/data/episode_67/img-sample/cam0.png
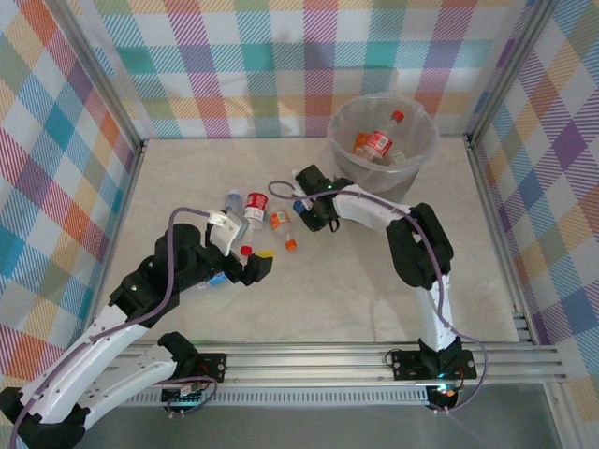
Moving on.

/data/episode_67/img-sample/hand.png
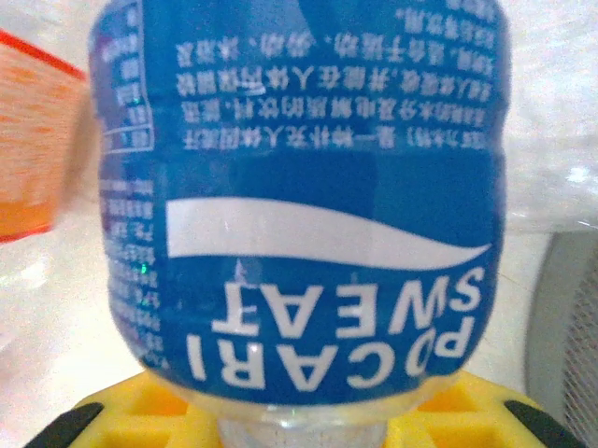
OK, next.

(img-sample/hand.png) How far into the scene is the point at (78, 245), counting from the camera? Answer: 118mm
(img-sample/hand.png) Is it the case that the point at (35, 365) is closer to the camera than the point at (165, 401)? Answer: no
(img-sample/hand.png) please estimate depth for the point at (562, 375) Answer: 126mm
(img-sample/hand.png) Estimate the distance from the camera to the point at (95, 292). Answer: 120mm
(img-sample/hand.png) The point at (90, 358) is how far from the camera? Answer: 122mm
